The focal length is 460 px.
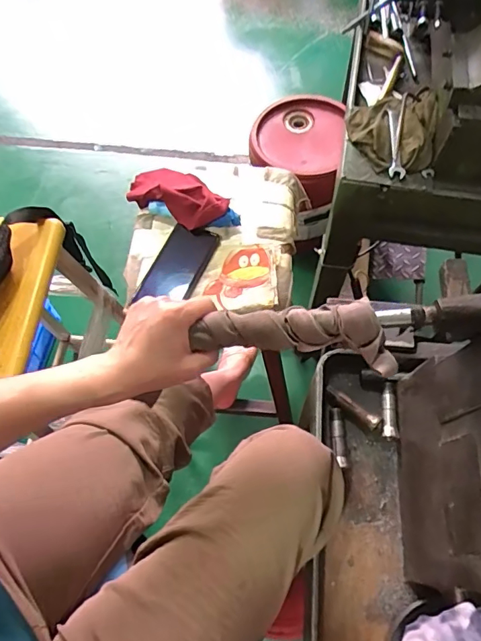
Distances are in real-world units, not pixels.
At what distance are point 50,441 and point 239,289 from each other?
32.9cm

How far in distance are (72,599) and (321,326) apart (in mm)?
349

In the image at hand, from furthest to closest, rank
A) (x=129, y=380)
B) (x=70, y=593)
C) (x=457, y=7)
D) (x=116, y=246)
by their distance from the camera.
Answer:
(x=116, y=246) > (x=457, y=7) > (x=70, y=593) > (x=129, y=380)

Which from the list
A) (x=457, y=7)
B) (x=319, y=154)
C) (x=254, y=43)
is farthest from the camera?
(x=254, y=43)

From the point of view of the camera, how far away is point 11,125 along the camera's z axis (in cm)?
178.4

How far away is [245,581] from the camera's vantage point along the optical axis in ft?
1.270

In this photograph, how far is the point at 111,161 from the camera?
1707mm

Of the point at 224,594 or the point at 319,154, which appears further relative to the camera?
the point at 319,154

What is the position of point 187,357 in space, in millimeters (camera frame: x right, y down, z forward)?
(-47, 33, 409)

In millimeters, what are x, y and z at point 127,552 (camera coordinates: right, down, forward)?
(-124, 256, 510)

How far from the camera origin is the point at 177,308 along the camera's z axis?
0.393m

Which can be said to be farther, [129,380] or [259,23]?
[259,23]

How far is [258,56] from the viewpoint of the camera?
203.7 cm

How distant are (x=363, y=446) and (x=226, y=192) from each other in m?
0.454

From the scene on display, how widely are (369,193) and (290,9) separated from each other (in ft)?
5.584

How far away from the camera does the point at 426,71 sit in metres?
0.893

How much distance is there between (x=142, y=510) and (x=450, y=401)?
36.3 centimetres

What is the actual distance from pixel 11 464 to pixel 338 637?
395 mm

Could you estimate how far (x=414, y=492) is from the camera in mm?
509

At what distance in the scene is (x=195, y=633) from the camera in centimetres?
36.6

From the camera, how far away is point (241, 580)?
0.387m

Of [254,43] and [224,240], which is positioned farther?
[254,43]

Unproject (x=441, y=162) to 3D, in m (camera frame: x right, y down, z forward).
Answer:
(0.308, -0.243, 0.710)
